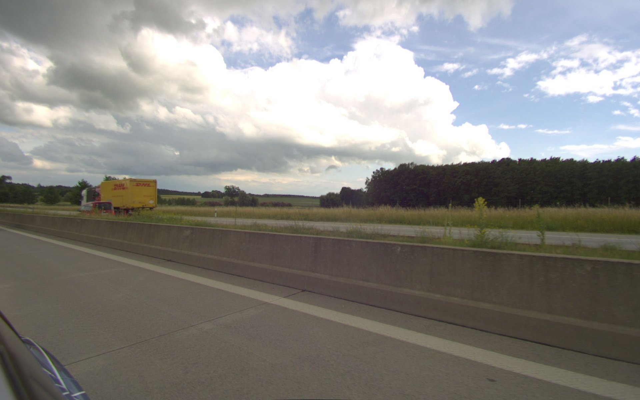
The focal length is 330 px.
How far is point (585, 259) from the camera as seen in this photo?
336 cm

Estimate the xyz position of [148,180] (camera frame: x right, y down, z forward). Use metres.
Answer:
(-15.02, -1.59, 29.96)

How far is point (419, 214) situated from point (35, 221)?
2661 centimetres

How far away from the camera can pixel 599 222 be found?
20.2 m

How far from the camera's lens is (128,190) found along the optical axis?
31034mm

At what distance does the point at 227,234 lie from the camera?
285 inches

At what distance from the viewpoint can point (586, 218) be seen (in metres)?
21.0

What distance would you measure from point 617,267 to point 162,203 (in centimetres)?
3275

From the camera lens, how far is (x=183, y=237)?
332 inches

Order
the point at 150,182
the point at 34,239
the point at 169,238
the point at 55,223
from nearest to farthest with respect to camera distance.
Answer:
the point at 169,238 → the point at 34,239 → the point at 55,223 → the point at 150,182

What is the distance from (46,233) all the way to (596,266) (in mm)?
21587

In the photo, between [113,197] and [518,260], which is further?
[113,197]

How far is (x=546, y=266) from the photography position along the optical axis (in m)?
3.59

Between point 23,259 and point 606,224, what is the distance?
27543 mm

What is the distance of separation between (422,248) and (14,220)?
2915 cm

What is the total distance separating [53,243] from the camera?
12.9m

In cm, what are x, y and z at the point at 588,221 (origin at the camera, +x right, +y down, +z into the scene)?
(1679, 132, 2041)

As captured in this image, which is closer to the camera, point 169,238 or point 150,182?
point 169,238

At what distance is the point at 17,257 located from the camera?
9492mm

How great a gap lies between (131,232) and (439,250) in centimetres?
958

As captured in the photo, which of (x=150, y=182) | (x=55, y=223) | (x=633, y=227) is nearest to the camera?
(x=55, y=223)

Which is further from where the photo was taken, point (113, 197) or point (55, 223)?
point (113, 197)

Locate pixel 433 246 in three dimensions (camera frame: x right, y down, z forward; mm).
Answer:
(1564, 604, 4378)
